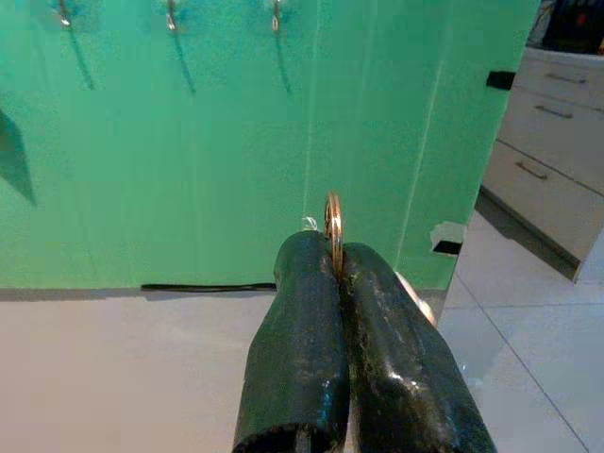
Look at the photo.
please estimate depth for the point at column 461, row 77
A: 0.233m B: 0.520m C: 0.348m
C
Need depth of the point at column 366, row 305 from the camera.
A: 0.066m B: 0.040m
A
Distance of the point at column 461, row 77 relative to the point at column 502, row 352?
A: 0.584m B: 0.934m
B
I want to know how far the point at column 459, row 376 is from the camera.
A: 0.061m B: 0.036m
A
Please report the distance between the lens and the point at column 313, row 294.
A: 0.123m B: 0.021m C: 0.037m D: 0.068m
D
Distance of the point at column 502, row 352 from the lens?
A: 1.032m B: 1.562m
A
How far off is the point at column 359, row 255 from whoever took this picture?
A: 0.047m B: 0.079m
B
